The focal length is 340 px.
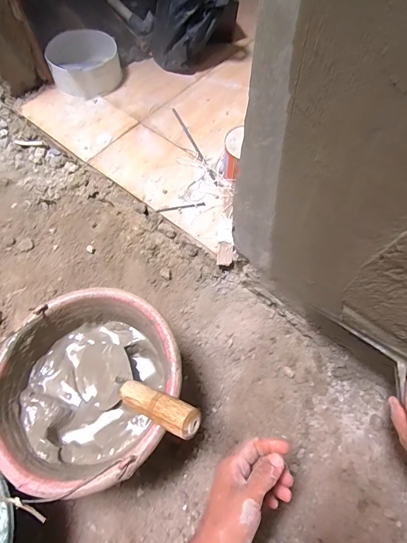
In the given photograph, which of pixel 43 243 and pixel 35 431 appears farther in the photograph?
pixel 43 243

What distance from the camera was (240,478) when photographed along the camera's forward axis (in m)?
0.34

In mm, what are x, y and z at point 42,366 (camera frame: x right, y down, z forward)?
(-236, 140, 502)

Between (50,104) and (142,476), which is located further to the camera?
(50,104)

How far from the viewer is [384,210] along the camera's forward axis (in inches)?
12.60

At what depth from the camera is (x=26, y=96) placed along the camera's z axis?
0.92 metres

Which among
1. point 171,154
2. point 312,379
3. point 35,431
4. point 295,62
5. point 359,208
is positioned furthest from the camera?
point 171,154

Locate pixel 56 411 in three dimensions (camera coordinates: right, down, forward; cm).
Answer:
(-20.0, 19.1, 46.5)

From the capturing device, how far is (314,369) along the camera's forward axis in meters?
0.58

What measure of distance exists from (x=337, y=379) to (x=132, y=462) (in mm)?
361

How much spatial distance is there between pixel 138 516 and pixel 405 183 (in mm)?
552

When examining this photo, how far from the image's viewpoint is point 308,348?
0.60 metres

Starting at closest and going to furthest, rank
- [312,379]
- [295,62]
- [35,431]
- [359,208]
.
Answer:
[295,62], [359,208], [35,431], [312,379]

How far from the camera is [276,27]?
0.881 feet

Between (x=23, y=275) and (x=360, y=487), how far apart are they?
2.240ft

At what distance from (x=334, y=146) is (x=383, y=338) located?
280 mm

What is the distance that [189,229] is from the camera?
70.0cm

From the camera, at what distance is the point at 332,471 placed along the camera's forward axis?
51.0 cm

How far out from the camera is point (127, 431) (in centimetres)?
46.0

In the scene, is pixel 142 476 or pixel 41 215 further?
pixel 41 215

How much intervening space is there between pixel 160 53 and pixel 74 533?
1.10 metres

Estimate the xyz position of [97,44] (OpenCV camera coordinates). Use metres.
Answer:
(-0.283, -0.608, 0.915)

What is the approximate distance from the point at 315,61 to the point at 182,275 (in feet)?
1.54
